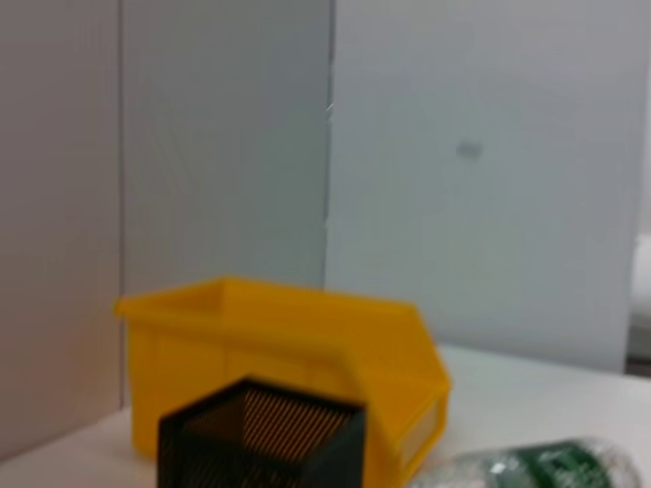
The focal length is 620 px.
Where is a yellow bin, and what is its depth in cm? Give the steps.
Position in the image: (201, 336)
Edge pixels: (129, 357), (445, 404)
Size in the image = sqrt((445 - 129)^2 + (404 - 357)^2) = 319 px
True size ≈ 23.2 cm
Distance = focal length * true size / size in the image = 620 * 23.2 / 319 = 45.1 cm
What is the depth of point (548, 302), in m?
0.785
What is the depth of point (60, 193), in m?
0.463
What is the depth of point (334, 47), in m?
0.860
